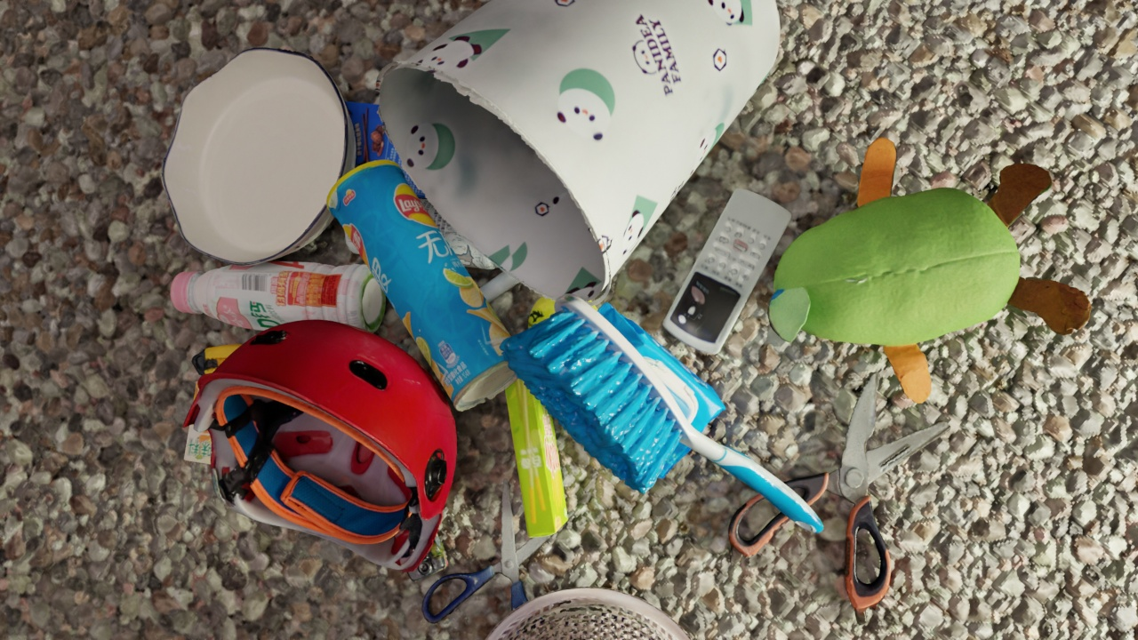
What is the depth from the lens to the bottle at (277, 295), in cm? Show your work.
Edges: (170, 295), (384, 295)
Real span parallel to the image plane: about 20.1 cm
Apparent span = 384 - 170 = 214 px
Focal length: about 820 px
Depth = focal length * real span / apparent span = 820 * 20.1 / 214 = 77.0 cm
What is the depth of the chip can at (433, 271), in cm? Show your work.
Edges: (351, 169), (498, 394)
Real span parallel to the image plane: about 22.1 cm
Apparent span = sqrt((498 - 351)^2 + (394 - 169)^2) = 269 px
Depth = focal length * real span / apparent span = 820 * 22.1 / 269 = 67.4 cm
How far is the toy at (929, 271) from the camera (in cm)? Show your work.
Edges: (770, 301), (1090, 301)
Real span parallel to the image plane: about 26.9 cm
Apparent span = 1090 - 770 = 320 px
Depth = focal length * real span / apparent span = 820 * 26.9 / 320 = 68.9 cm
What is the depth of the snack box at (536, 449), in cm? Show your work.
Edges: (520, 380), (545, 536)
Real span parallel to the image plane: about 13.9 cm
Apparent span = sqrt((545 - 520)^2 + (536 - 380)^2) = 158 px
Depth = focal length * real span / apparent span = 820 * 13.9 / 158 = 72.1 cm
